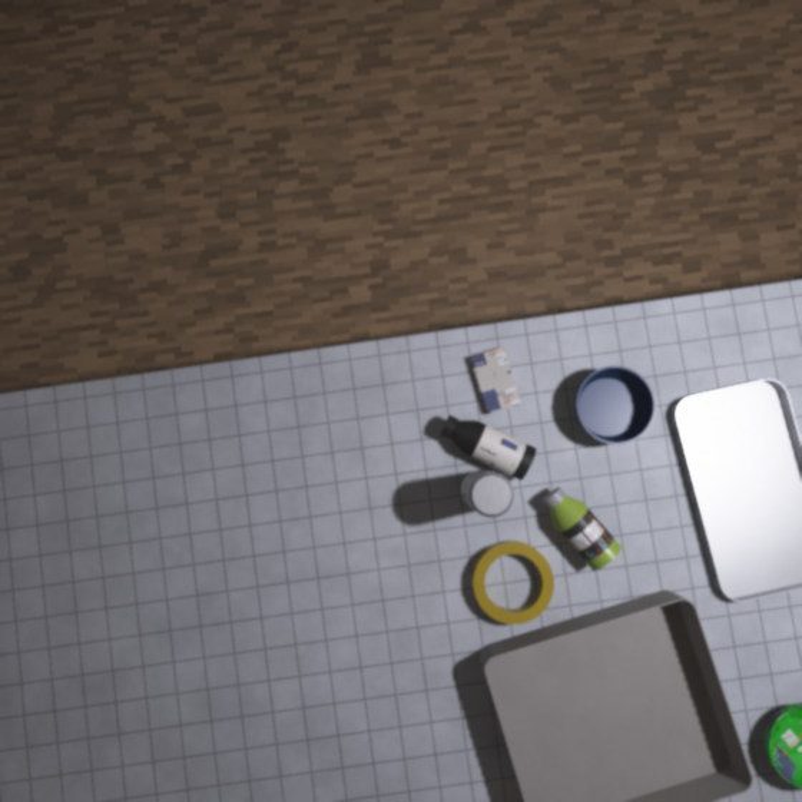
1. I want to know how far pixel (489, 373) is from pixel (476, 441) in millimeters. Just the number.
103
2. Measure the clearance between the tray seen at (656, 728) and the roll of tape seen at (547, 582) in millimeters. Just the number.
18
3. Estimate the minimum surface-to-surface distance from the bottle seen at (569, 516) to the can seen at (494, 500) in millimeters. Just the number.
55
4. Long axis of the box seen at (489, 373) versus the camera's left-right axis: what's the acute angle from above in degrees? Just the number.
73
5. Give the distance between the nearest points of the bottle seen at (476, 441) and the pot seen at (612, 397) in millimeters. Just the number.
66
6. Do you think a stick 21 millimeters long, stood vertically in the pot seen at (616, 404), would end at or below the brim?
Yes.
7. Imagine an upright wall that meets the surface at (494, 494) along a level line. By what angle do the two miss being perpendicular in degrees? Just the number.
0
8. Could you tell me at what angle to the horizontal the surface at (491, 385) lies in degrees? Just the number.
0
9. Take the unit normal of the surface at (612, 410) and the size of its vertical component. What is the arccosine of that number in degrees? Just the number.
0
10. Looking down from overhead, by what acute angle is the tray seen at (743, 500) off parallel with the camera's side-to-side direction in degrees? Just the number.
77
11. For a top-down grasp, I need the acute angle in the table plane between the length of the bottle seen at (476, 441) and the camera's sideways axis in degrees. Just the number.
25
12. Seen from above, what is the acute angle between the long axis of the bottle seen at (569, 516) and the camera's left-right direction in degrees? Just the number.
49
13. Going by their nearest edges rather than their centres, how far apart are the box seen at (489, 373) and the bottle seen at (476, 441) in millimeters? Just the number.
17
